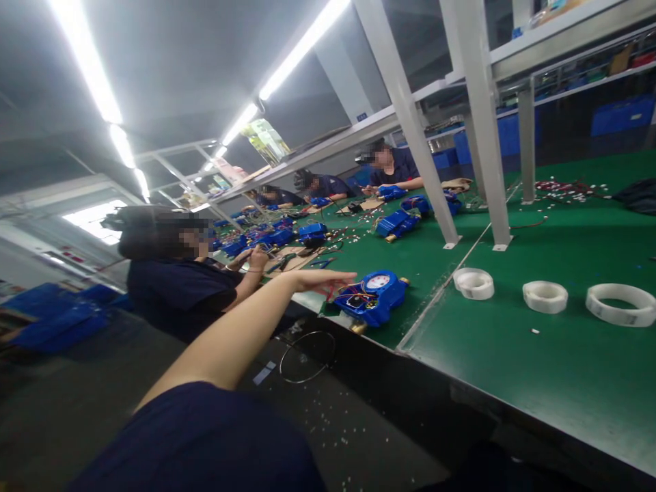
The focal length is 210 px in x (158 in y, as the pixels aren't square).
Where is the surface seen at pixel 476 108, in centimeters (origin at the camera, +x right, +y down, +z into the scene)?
(25.6, -31.7, 32.6)

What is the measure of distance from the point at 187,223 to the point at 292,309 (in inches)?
26.96

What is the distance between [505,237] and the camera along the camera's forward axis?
465 millimetres

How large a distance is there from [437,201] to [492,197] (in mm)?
127

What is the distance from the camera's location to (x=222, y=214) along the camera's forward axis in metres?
3.000

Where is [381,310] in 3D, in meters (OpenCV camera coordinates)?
(0.106, 0.167, 0.393)

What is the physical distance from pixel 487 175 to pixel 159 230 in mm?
1058

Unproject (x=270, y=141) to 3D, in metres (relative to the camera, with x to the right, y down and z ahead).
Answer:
(-0.204, -0.533, 0.905)

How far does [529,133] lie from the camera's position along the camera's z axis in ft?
1.609

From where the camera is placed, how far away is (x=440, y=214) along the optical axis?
1.734 feet

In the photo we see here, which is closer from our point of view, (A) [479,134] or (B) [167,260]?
(A) [479,134]

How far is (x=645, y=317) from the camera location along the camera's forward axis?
0.195 meters

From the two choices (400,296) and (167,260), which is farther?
(167,260)

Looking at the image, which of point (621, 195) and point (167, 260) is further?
point (167, 260)

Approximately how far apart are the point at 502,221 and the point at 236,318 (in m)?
0.594

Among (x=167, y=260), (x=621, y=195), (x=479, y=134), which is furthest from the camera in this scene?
(x=167, y=260)

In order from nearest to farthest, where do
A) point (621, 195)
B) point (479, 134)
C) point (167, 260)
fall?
point (479, 134) < point (621, 195) < point (167, 260)

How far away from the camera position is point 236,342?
0.981 feet

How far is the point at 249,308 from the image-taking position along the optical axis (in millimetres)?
358

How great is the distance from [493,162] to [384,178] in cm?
128.6

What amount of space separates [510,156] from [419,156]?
23.48 inches

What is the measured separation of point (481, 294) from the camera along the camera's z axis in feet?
1.170

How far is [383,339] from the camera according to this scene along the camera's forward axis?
0.406m
